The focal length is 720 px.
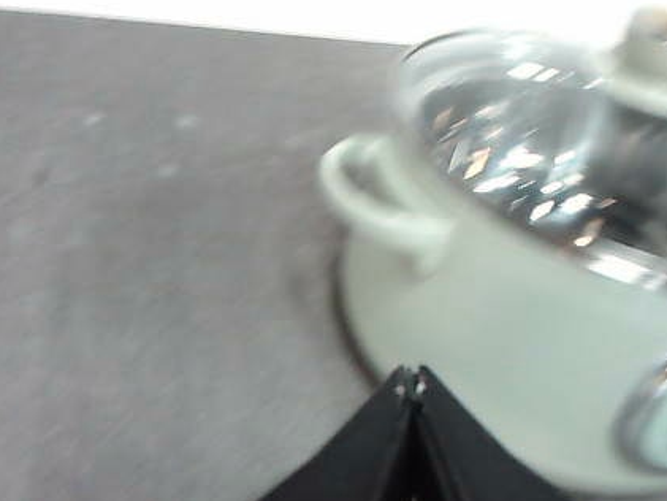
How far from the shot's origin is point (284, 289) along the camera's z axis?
42.6cm

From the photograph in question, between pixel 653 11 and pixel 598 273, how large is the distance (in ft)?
0.427

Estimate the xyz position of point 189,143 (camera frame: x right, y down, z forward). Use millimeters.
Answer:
(-106, -80, 549)

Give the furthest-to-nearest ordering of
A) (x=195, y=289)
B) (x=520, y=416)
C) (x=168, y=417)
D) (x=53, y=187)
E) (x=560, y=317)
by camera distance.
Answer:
(x=53, y=187), (x=195, y=289), (x=168, y=417), (x=520, y=416), (x=560, y=317)

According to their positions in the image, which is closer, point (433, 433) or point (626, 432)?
point (433, 433)

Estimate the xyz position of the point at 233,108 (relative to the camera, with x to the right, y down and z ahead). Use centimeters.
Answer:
(-8.1, -11.7, 60.3)

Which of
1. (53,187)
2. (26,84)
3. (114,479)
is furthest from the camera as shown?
(26,84)

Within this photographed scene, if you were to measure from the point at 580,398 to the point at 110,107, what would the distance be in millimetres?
433

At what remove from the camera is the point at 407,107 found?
324 mm

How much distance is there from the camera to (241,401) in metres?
0.355

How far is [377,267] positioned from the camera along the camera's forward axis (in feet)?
1.078

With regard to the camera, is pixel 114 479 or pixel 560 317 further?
pixel 114 479

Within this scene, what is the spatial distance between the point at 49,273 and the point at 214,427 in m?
0.138

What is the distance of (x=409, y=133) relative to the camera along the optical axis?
30.1 cm

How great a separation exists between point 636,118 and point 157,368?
10.34 inches

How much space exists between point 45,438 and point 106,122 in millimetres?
292

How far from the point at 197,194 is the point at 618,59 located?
0.289 m

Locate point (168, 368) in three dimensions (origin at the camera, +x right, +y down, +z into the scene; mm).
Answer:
(-80, 58, 366)

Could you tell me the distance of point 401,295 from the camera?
31.4 cm

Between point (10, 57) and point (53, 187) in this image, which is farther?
point (10, 57)

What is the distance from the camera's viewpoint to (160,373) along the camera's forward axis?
1.189 feet

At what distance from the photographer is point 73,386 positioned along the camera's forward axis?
34.9 centimetres

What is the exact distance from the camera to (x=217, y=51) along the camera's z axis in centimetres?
68.9
